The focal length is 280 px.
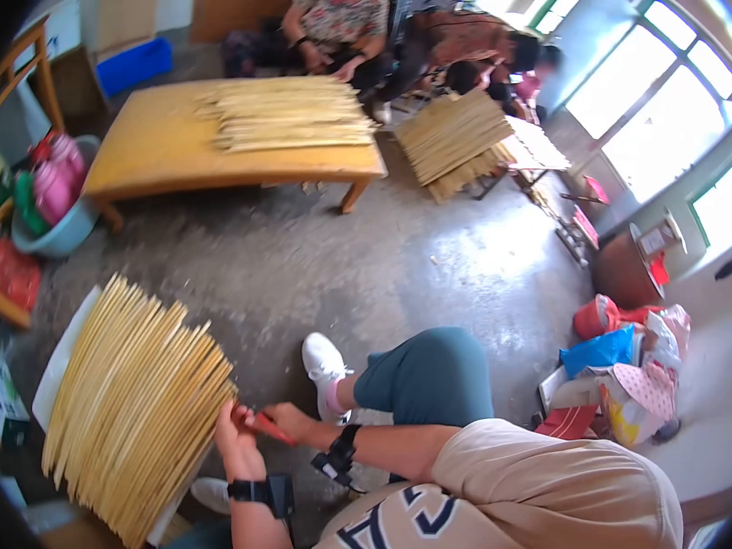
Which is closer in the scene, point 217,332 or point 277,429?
point 277,429

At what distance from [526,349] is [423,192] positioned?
2.703ft

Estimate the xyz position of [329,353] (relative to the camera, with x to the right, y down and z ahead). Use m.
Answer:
(-0.098, 0.212, 0.729)

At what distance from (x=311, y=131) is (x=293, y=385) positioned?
0.730 metres

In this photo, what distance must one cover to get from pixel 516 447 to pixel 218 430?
1.415ft

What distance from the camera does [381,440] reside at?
0.349 m

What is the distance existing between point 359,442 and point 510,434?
8.38 inches

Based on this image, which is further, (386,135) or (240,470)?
(386,135)

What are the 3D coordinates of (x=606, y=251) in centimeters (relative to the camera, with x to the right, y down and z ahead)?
(176.0, -16.5, 149.8)

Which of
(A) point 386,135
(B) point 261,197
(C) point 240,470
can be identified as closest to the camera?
(C) point 240,470

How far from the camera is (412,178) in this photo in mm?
1210

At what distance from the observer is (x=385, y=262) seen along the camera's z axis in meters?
0.971

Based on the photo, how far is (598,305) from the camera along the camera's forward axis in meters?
1.068

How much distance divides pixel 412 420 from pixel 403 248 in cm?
71.9

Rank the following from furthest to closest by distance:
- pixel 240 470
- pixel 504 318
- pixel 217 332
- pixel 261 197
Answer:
pixel 504 318, pixel 261 197, pixel 217 332, pixel 240 470

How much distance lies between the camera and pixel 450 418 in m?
0.349

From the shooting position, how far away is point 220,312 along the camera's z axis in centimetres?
71.7

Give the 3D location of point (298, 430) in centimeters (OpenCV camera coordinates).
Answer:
(-11.0, 25.0, 39.2)

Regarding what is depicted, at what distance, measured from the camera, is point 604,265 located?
4.894 ft

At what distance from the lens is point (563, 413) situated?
2.390ft

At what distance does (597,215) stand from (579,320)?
1.285 metres

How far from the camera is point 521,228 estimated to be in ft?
4.598
